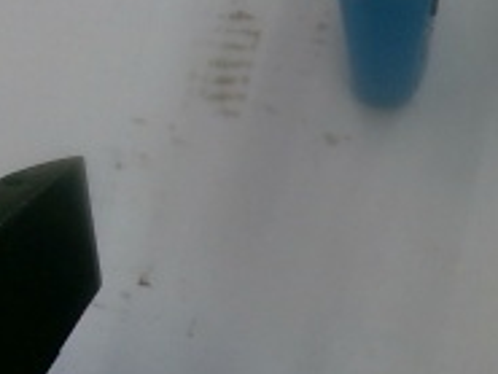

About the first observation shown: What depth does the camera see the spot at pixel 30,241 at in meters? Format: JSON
{"answer_m": 0.080}
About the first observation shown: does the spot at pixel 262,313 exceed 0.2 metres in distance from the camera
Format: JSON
{"answer": true}
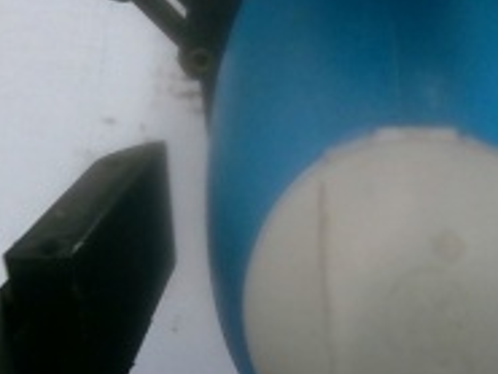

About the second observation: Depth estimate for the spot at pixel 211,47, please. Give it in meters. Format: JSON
{"answer_m": 0.098}
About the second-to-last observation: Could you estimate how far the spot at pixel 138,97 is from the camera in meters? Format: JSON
{"answer_m": 0.391}
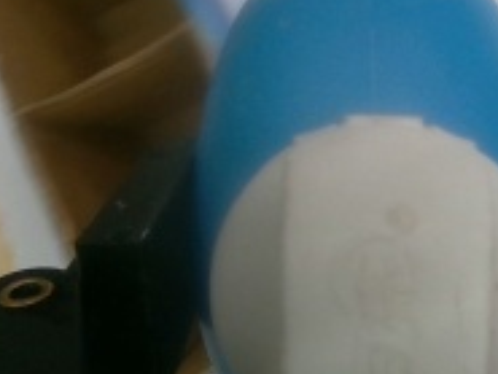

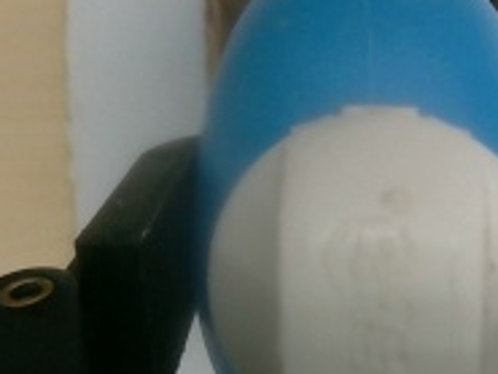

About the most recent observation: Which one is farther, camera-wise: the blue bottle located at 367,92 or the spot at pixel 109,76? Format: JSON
{"answer": "spot at pixel 109,76"}
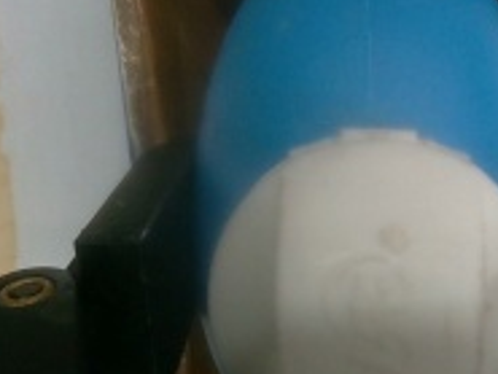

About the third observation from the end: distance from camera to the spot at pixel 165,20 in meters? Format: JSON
{"answer_m": 0.437}
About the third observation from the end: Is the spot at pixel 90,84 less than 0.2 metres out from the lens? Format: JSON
{"answer": false}
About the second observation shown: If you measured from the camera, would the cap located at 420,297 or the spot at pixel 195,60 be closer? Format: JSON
{"answer": "cap located at 420,297"}
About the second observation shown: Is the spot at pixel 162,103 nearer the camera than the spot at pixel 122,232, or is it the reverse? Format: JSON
{"answer": "spot at pixel 122,232"}
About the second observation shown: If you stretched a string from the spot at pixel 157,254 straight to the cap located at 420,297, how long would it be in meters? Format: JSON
{"answer_m": 0.088}
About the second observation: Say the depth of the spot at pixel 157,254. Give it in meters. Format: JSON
{"answer_m": 0.123}
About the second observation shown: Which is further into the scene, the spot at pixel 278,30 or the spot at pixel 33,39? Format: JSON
{"answer": "spot at pixel 33,39"}
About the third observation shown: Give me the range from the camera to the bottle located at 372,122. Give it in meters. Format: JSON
{"answer_m": 0.067}
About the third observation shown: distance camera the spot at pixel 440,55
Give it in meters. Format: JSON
{"answer_m": 0.076}
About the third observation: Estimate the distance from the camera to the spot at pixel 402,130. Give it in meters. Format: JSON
{"answer_m": 0.066}
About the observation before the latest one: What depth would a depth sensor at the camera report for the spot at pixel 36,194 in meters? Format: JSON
{"answer_m": 0.407}
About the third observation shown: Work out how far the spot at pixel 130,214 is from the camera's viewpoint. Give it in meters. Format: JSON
{"answer_m": 0.079}
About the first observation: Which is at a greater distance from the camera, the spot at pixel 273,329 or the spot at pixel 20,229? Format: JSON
{"answer": "spot at pixel 273,329"}
